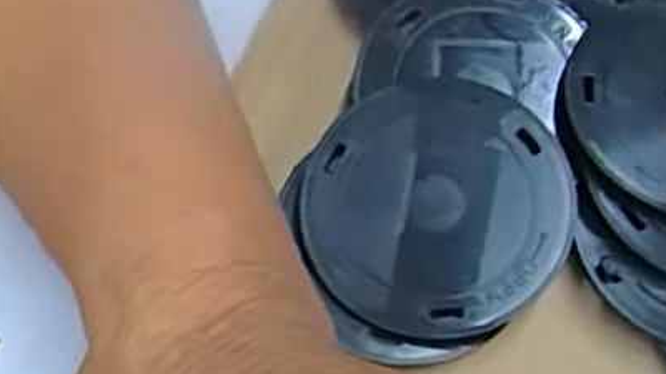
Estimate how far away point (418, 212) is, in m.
0.226
